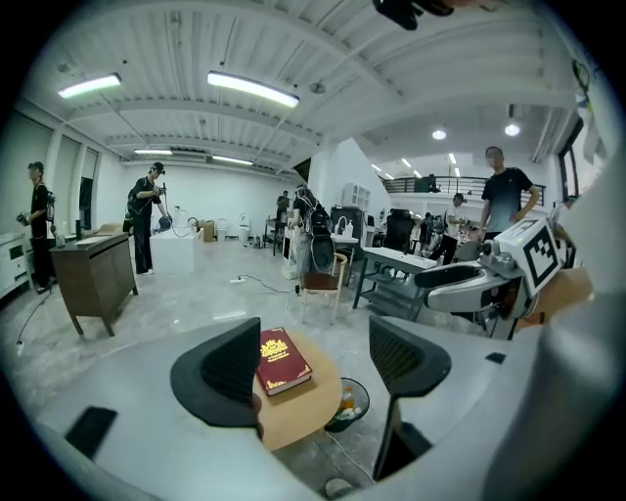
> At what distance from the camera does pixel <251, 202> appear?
5.18 m
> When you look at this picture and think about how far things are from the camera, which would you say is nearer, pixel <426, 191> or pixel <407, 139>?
Pixel <407, 139>
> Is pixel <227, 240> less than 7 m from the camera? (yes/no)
Yes
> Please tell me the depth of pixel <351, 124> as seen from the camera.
2.07 m
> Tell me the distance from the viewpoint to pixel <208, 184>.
4.19 m
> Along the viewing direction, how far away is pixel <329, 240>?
1.79 m
